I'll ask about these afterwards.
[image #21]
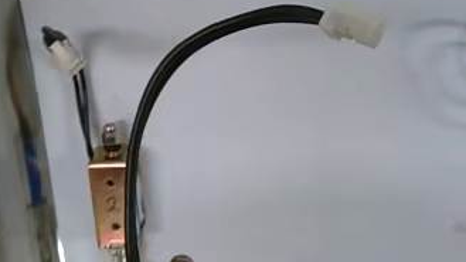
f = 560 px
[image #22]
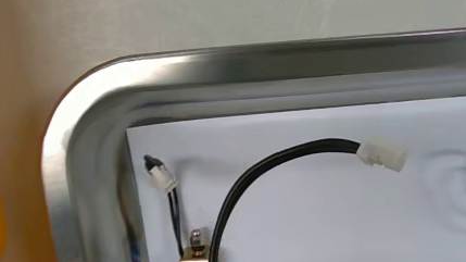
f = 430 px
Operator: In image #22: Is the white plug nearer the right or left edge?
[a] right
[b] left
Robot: a
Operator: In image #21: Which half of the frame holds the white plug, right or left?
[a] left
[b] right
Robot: b
